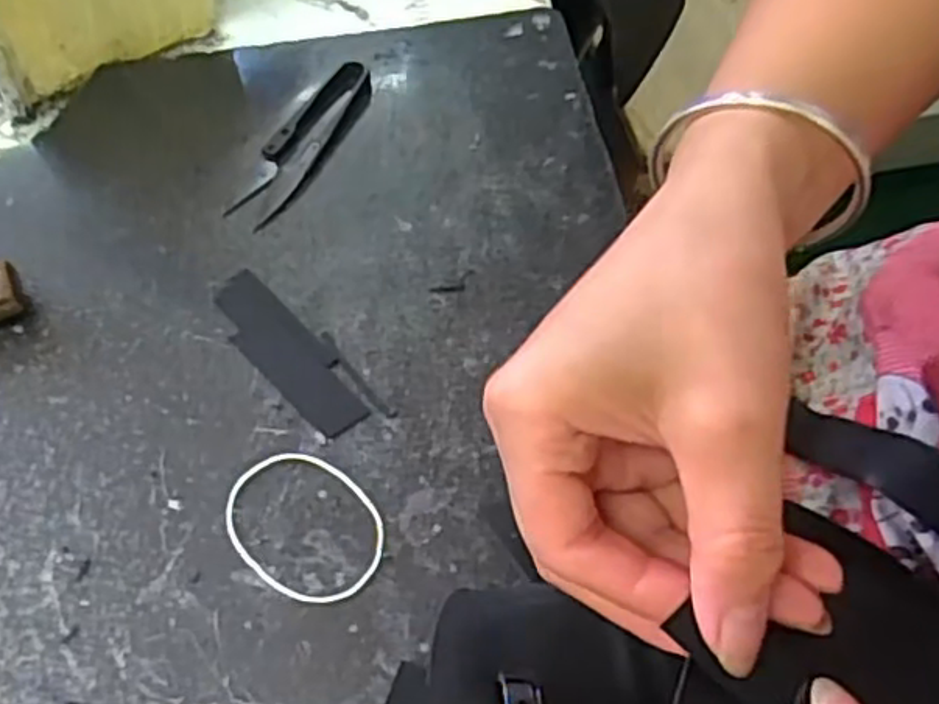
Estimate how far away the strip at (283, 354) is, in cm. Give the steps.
Endpoints: (223, 284), (355, 425)
Actual size ≈ 7.8 cm
Size in the image = √((355 − 223)² + (425 − 284)²) = 193 px
Focal length ≈ 900 px
Distance = focal length × actual size / size in the image = 900 × 7.8 / 193 = 36.4 cm
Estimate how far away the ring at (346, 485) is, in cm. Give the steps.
Endpoints: (224, 529), (385, 529)
Actual size ≈ 5.9 cm
Size in the image = 385 − 224 = 161 px
Distance = focal length × actual size / size in the image = 900 × 5.9 / 161 = 33.0 cm
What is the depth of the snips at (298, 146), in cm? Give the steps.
Endpoints: (369, 72), (253, 227)
Actual size ≈ 9.0 cm
Size in the image = √((369 − 253)² + (227 − 72)²) = 194 px
Distance = focal length × actual size / size in the image = 900 × 9.0 / 194 = 41.8 cm
